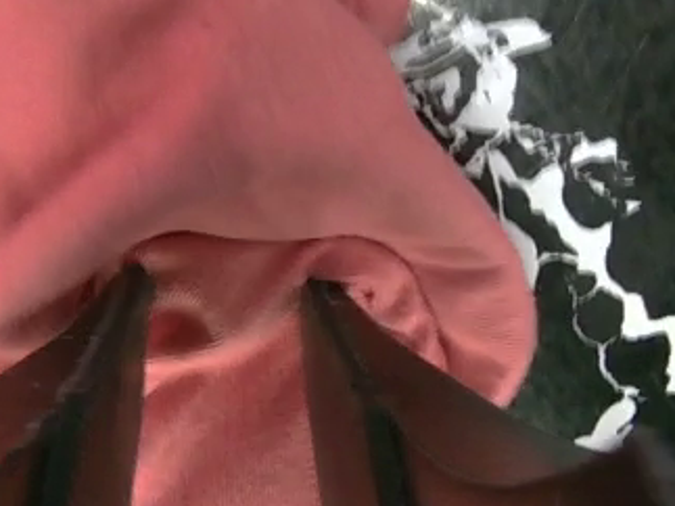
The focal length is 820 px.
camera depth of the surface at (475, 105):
5.4 inches
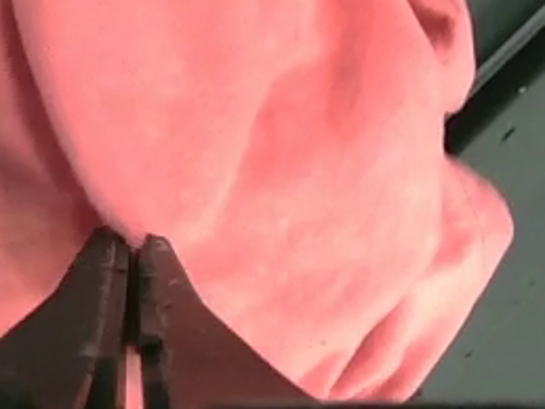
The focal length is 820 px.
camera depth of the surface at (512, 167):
10.5 inches
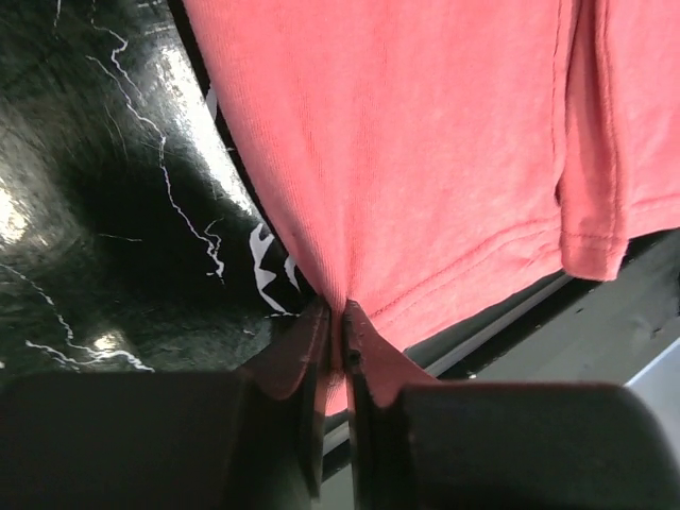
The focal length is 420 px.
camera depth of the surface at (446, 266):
6.8 inches
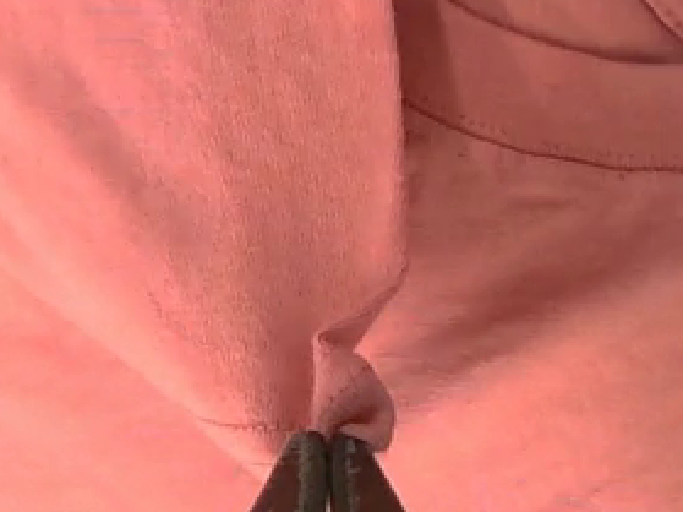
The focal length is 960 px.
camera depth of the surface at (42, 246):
8.9 inches
